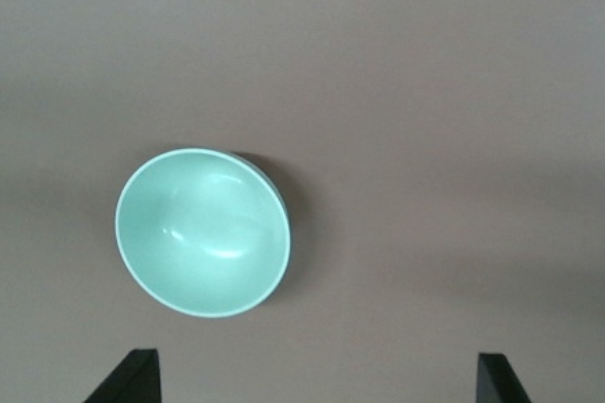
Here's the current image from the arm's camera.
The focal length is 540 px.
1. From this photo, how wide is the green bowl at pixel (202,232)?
From the image, the width of the green bowl at pixel (202,232) is estimated at 13.4 cm.
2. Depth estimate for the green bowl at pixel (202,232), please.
The distance from the camera to the green bowl at pixel (202,232) is 45.7 cm.
